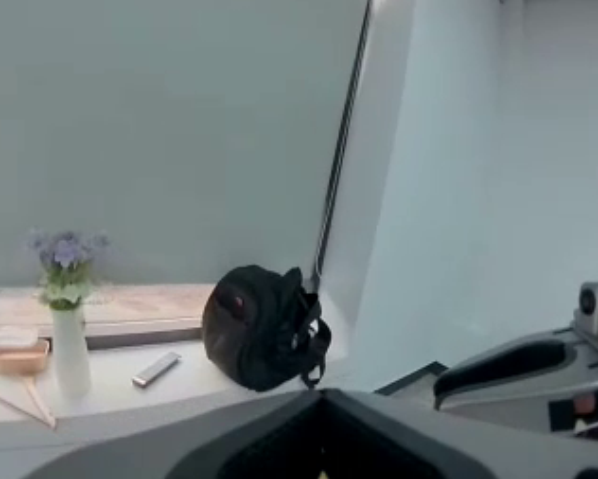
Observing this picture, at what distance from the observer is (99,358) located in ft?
2.44

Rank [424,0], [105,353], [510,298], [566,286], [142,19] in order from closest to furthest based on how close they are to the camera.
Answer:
[142,19] → [105,353] → [424,0] → [566,286] → [510,298]

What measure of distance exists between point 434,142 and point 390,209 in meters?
0.38

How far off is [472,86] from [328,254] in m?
1.12

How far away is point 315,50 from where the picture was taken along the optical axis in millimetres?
939

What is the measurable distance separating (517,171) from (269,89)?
145.2 centimetres

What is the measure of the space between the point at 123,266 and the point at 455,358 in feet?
6.01

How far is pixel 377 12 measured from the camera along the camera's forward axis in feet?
3.31

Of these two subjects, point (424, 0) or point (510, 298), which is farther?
point (510, 298)

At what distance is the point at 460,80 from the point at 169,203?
4.387ft

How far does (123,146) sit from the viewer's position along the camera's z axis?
0.68 m

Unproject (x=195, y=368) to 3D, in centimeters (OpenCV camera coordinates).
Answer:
(-32.7, 40.0, 82.3)

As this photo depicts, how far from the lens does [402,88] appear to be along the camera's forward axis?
3.022 feet

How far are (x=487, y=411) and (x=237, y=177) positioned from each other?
2.889ft

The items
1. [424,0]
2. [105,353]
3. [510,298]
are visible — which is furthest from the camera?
[510,298]

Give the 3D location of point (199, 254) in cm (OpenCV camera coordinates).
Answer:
(-31.5, 4.6, 88.2)

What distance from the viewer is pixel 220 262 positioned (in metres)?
0.93

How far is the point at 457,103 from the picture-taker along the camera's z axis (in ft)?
3.75

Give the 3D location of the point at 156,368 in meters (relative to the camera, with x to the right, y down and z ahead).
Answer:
(-0.429, 0.378, 0.760)

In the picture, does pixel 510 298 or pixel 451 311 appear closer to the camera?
pixel 510 298

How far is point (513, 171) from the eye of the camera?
140.1 centimetres

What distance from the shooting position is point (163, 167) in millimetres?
757

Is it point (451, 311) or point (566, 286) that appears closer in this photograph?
point (566, 286)
